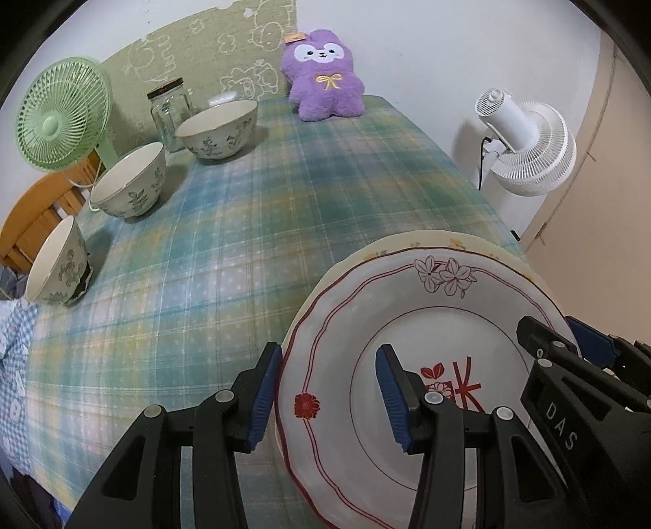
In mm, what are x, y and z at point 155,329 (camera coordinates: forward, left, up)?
(179, 152, -40)

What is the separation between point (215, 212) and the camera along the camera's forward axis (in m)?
0.250

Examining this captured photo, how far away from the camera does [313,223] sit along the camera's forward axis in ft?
0.756

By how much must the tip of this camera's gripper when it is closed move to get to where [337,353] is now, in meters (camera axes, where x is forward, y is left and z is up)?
(-0.009, -0.005, 0.000)

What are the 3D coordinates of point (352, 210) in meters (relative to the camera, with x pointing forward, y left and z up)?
(0.237, -0.024, 0.072)

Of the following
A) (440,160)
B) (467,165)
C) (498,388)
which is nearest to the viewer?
(498,388)

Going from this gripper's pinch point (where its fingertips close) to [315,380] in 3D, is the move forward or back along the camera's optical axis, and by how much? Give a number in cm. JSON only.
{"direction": "back", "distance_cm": 2.3}

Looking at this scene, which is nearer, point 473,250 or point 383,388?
point 383,388

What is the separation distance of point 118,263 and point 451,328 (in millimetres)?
346

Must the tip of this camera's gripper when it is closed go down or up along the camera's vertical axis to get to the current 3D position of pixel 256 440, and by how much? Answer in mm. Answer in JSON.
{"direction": "down", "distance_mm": 17}

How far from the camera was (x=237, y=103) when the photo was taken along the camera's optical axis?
0.968ft

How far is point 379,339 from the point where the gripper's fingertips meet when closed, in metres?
0.030

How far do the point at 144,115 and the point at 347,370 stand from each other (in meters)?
0.655

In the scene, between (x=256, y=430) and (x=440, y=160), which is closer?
(x=256, y=430)

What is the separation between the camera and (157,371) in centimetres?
16.0

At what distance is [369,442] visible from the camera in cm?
10.5

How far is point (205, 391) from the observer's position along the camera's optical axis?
153mm

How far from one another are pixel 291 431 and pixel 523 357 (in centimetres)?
14.2

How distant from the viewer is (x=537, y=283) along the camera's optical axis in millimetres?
121

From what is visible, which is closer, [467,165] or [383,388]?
[383,388]

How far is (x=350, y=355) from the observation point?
0.415 ft

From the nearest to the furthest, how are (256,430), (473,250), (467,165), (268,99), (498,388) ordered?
(256,430) → (498,388) → (473,250) → (268,99) → (467,165)

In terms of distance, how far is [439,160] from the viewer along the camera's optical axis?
289mm

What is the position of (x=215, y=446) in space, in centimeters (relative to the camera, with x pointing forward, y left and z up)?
(5.2, 3.1, -4.4)

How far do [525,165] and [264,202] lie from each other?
578mm

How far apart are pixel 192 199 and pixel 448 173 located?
1.067 feet

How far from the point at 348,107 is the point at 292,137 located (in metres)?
0.122
